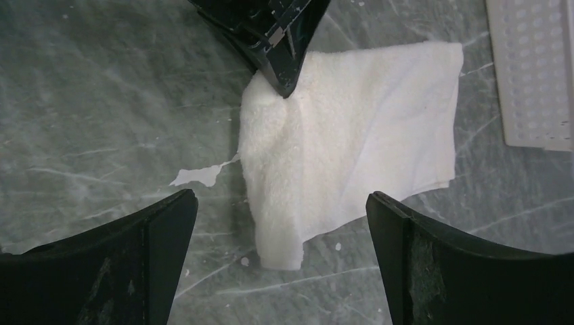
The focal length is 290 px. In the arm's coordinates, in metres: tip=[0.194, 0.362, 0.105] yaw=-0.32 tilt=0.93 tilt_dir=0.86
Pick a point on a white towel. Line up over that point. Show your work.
White towel: at (340, 142)
Spot straight below the gripper: (230, 179)
Gap right in the picture: about 0.092 m
Gap up in the picture: about 0.031 m
Picture right, in the arm's axes = (cos(yaw), sin(yaw)) = (cos(-0.32), sin(-0.32)) = (0.949, -0.315)
Picture up, in the arm's axes = (-sin(yaw), cos(yaw)) = (0.315, 0.949)
Move = gap right * picture right + gap up * picture up = 0.092 * (0.949, -0.315) + 0.031 * (0.315, 0.949) = (0.097, 0.000) m
Goal = tip + move = (0.194, 0.362) + (0.097, 0.000) = (0.291, 0.362) m
Length of the move = sqrt(0.097^2 + 0.000^2) = 0.097 m
Already lined up (within 0.02 m)? 0.097 >= 0.02, so no
